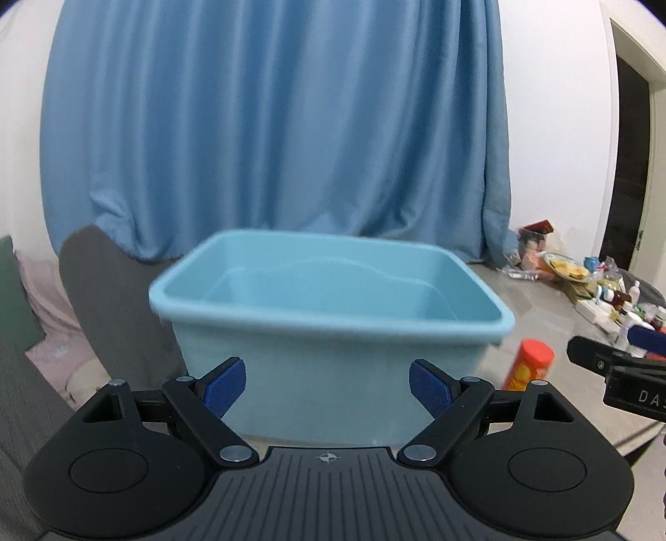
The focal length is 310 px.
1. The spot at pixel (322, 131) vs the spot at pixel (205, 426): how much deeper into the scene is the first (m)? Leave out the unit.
0.687
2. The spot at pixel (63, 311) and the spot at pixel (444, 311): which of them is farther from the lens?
spot at pixel (63, 311)
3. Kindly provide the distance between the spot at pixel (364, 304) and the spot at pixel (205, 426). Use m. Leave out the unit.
0.380
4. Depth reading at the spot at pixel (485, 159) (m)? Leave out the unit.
0.793
